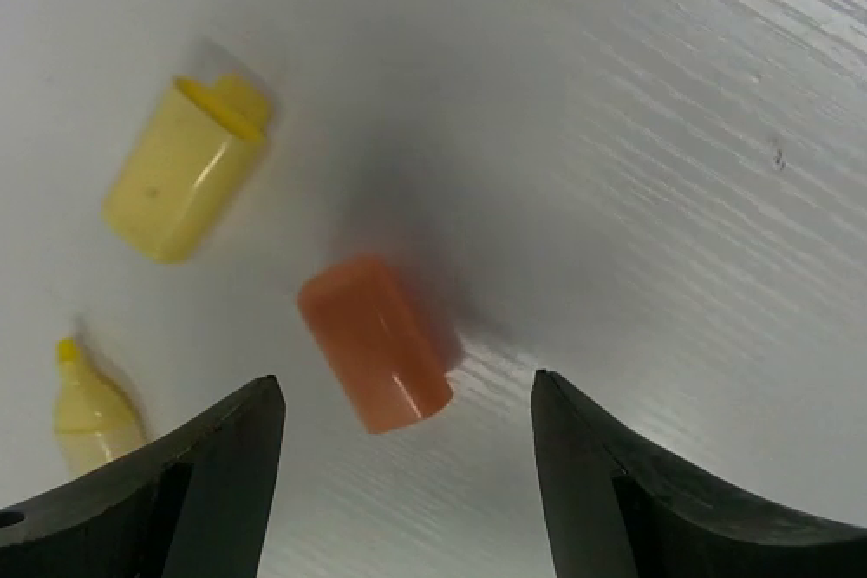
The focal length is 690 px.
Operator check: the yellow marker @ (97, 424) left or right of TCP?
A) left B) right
A
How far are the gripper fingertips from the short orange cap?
1.8 cm
